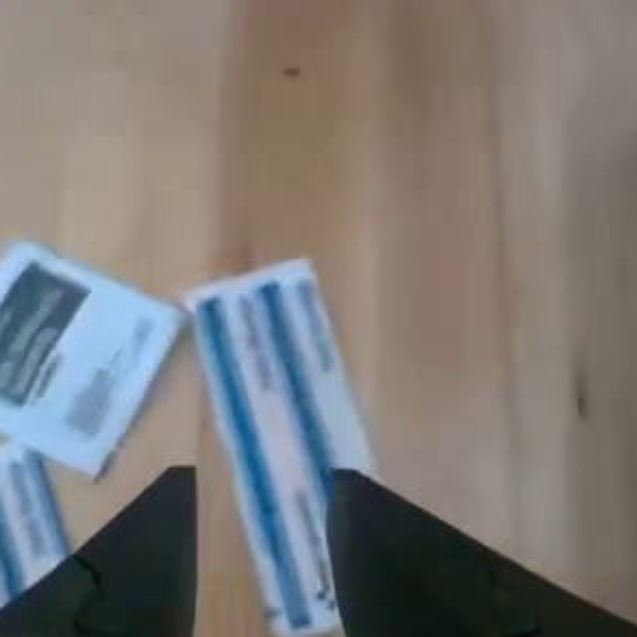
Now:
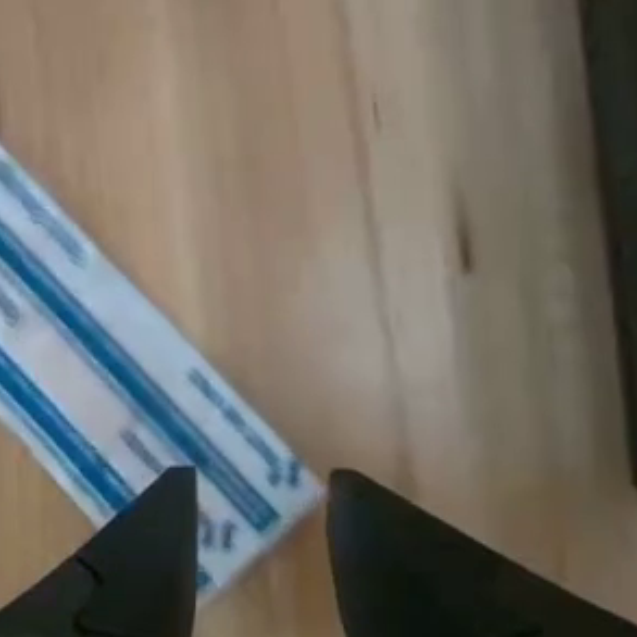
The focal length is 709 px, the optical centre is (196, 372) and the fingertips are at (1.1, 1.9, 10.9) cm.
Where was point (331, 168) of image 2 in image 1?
[482, 331]
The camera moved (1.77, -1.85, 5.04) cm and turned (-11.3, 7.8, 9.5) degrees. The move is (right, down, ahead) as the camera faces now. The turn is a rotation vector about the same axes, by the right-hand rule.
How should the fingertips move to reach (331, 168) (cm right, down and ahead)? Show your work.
Match in image 1: (482, 331)
Lens distortion: small
Without the rotation = (482, 331) rotated by (11.3, -7.8, -9.5) degrees = (361, 153)
Shift in x = 361 - 331 = 30 px
Pixels from centre = 361 - 196 = 165 px
Depth = (focal length · move right - pixels from centre · move ahead) / shift = (709 · 1.77 - 165 · 5.04) / 30 = (1254.93 - 831.6) / 30 = 423.33 / 30 = 14.1 cm
Right of the camera = (x - centre x) · depth / focal length = (331 - 196) · 14.1 / 709 = 2.7 cm
Down from the camera = (y - centre y) · depth / focal length = (168 - 372) · 14.1 / 709 = -4.1 cm
From the fingertips = (right, down, depth) - fingertips = (2.7, -4.1, 14.1) - (1.1, 1.9, 10.9) = (1.6, -6.0, 3.2) cm
Between the fingers? no
